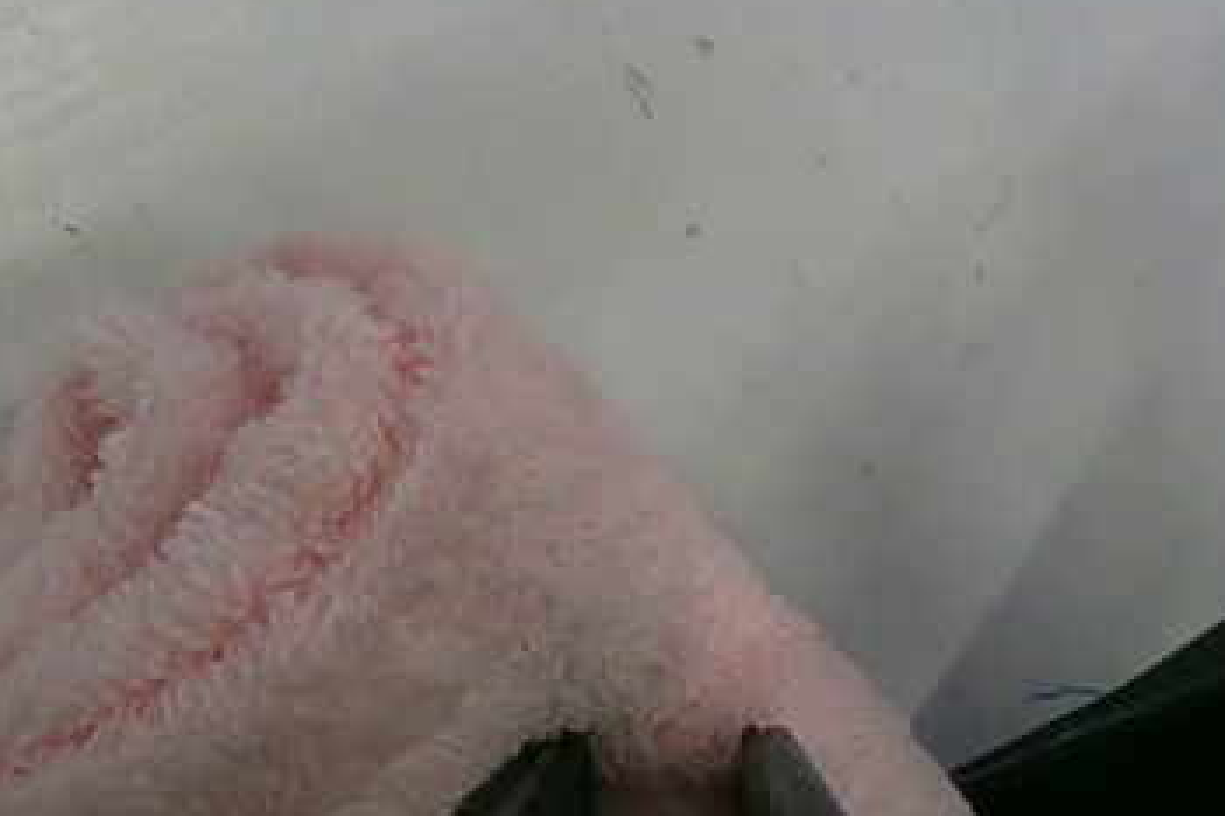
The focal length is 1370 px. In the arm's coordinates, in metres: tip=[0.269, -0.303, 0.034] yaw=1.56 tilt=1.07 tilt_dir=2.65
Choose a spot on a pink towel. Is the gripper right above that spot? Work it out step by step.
Pink towel: pixel (320, 544)
Spot straight below the gripper: (661, 748)
Error right in the picture ≈ -0.040 m
Error up in the picture ≈ 0.022 m
Picture right, in the arm's axes = (cos(yaw), sin(yaw)) = (cos(1.56), sin(1.56)) = (0.011, 1.000)
Picture up, in the arm's axes = (-sin(yaw), cos(yaw)) = (-1.000, 0.011)
Move = error right · picture right + error up · picture up = -0.040 · (0.011, 1.000) + 0.022 · (-1.000, 0.011) = (-0.022, -0.040) m
Target = tip + move = (0.269, -0.303) + (-0.022, -0.040) = (0.247, -0.343) m
Length of the move = √((-0.022)² + (-0.040)²) = 0.046 m
Lined up (within 0.02 m)? 0.046 ≥ 0.02, so no
